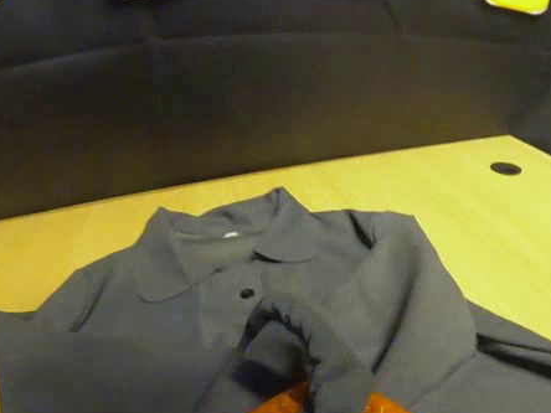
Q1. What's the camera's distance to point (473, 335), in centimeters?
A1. 26.3 cm.

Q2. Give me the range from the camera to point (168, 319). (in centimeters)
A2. 34.5 cm.

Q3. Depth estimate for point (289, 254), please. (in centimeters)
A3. 41.6 cm.

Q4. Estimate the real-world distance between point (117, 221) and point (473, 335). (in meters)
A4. 0.476 m.

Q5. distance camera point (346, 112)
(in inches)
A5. 22.4 in.

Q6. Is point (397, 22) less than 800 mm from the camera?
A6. Yes.

